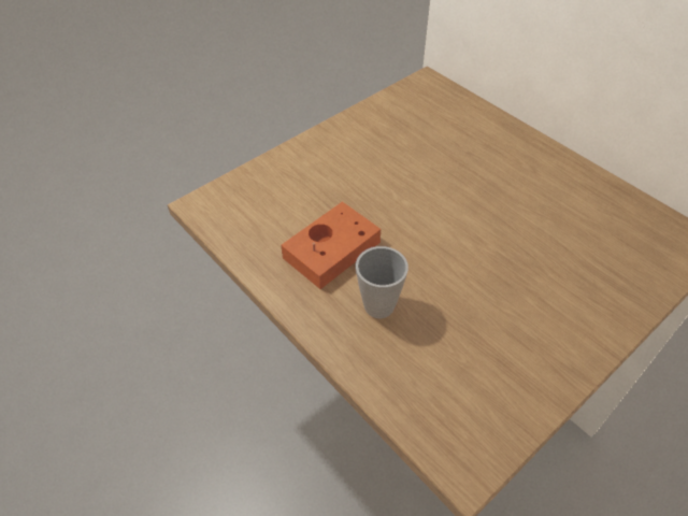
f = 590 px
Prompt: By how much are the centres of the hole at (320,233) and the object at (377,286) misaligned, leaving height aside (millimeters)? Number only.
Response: 160

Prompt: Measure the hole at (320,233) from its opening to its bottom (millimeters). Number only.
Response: 28

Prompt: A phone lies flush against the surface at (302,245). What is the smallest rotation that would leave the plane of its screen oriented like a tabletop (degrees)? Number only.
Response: 0

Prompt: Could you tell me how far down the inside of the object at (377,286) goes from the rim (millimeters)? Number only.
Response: 97

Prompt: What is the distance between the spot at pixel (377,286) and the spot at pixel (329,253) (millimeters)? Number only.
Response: 156

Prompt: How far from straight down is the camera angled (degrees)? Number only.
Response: 40

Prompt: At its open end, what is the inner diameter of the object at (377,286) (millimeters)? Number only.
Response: 71

